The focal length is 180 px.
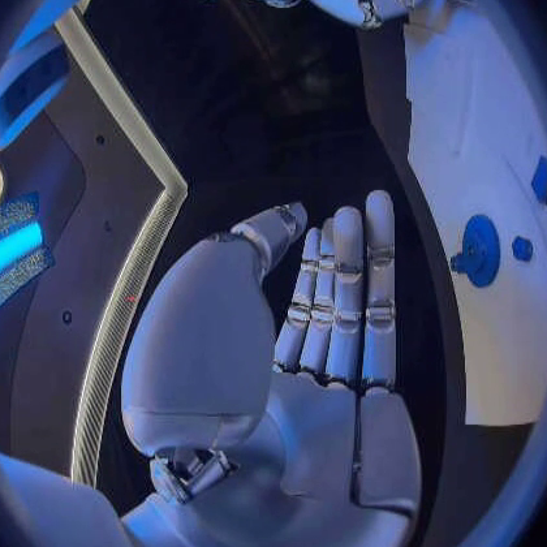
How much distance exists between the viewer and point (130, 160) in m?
1.211

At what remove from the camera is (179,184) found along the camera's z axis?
5.364ft

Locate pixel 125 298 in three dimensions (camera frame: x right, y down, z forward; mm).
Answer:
(-1220, 179, 1134)

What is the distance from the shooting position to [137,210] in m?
1.286

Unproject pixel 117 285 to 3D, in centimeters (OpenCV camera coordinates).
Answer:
(-127.2, 9.1, 109.2)

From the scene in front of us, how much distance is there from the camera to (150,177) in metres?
1.400

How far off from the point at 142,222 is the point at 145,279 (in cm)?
44.7

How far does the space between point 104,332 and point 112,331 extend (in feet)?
0.223

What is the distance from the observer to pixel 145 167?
4.413 feet

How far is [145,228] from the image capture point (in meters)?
1.315

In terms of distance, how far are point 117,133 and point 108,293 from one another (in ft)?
4.069

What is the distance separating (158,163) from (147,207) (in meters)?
0.429

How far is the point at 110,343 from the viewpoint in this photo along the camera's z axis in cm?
98.6

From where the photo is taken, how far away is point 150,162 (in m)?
1.385

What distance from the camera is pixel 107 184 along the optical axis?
3.365 ft

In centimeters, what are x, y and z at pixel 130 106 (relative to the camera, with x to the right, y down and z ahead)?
(-147.0, -141.4, 112.2)
